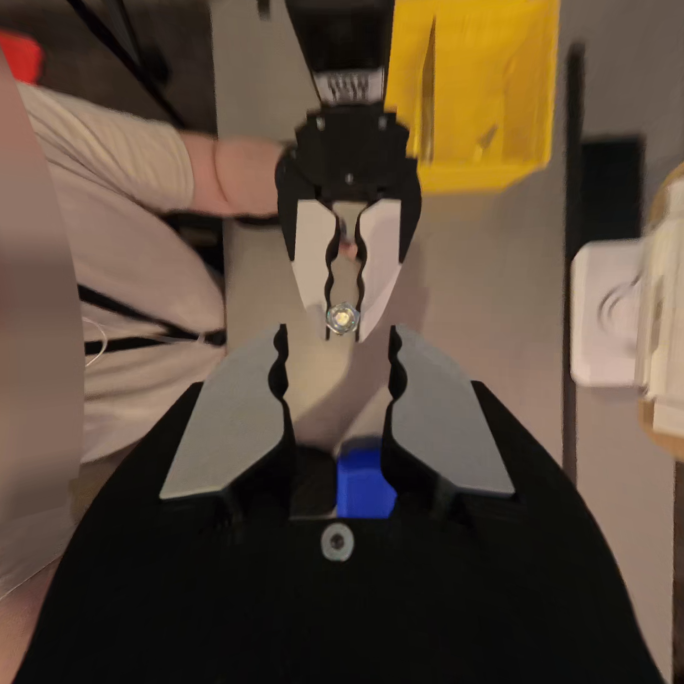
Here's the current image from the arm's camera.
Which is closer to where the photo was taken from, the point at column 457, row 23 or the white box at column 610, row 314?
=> point at column 457, row 23
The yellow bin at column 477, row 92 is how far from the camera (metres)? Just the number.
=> 0.465
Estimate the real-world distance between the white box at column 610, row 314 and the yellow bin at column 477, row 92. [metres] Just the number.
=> 0.419
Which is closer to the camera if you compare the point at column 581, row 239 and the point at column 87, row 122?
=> point at column 87, row 122
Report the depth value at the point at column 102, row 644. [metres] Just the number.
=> 0.040
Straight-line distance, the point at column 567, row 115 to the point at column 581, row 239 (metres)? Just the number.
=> 0.196
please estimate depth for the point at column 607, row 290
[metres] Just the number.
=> 0.469
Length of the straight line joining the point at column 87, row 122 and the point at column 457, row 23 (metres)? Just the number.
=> 0.484
